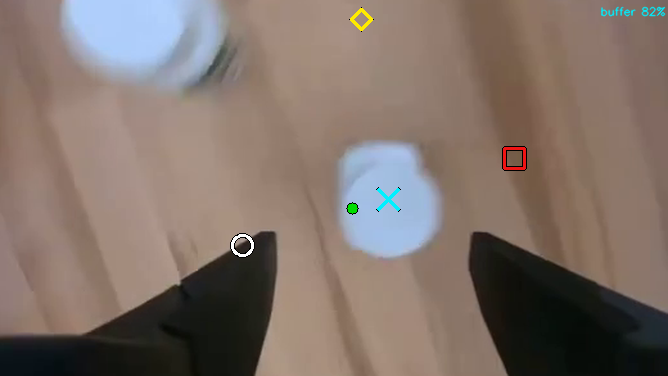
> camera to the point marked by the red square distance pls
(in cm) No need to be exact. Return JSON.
{"estimate_cm": 25}
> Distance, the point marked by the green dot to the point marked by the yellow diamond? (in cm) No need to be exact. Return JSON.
{"estimate_cm": 12}
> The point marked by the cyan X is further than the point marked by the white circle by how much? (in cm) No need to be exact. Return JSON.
{"estimate_cm": 7}
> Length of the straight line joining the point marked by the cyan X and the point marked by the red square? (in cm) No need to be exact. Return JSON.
{"estimate_cm": 12}
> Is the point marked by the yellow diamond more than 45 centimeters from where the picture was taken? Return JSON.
{"estimate": false}
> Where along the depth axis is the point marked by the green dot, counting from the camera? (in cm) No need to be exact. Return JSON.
{"estimate_cm": 17}
